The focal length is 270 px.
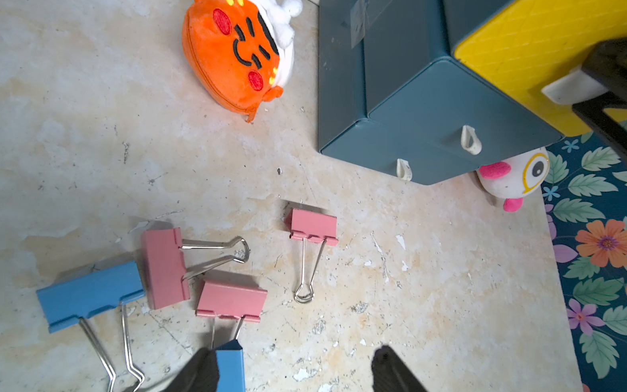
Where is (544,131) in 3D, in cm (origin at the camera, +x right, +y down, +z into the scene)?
(20.8, -5.5, 25.5)

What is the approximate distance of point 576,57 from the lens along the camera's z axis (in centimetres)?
17.7

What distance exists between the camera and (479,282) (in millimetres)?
406

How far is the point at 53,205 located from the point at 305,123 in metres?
0.226

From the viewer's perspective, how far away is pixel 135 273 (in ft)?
0.563

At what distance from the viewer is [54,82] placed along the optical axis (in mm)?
188

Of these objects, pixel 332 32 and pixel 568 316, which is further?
pixel 568 316

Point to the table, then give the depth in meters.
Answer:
(53,133), 0.180 meters

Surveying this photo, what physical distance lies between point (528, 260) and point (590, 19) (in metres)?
0.473

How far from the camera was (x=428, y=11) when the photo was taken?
0.647ft

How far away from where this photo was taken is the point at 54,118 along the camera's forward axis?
0.600 ft

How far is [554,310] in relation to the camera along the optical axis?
51.1cm

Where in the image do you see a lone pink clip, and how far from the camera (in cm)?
[312,224], 25.2 cm

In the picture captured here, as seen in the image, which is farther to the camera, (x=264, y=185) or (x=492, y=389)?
(x=492, y=389)

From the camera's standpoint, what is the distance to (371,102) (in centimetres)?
23.5

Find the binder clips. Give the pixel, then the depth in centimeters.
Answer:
(231, 300), 20.1 centimeters

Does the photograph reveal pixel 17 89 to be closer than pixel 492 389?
Yes

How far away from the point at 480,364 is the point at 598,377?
1.225 feet

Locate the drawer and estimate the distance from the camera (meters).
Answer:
[406, 91], 0.208 meters

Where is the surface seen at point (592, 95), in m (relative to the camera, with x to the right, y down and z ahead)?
(0.175, -0.059, 0.180)

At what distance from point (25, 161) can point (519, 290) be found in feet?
2.080
